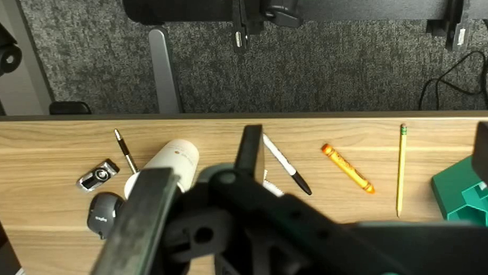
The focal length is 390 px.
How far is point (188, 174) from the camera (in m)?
0.572
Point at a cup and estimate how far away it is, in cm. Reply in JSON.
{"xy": [180, 157], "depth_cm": 58.0}
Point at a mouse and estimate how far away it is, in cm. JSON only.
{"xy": [104, 213], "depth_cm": 65.8}
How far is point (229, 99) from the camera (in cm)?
142.0
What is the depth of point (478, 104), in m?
1.350
